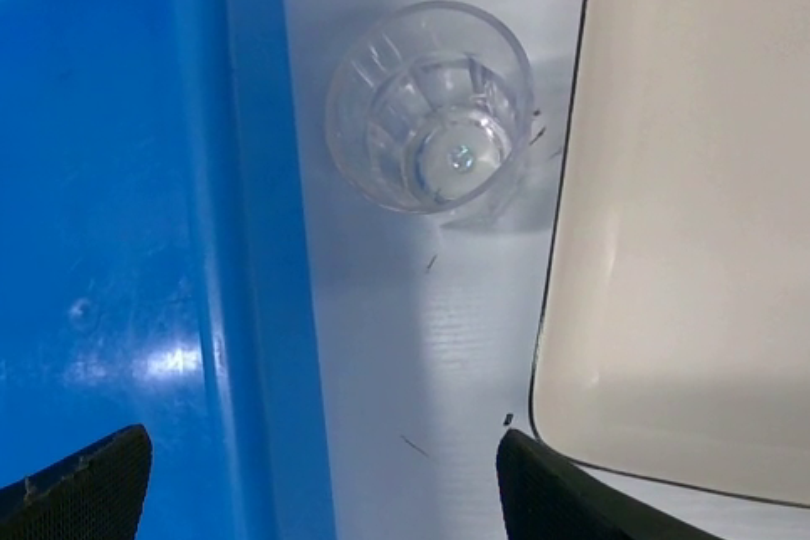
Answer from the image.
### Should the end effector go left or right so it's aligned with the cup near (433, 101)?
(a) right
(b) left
a

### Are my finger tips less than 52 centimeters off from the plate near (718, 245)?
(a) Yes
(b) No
a

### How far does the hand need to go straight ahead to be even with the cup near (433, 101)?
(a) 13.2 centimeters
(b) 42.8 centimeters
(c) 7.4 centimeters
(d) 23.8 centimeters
d

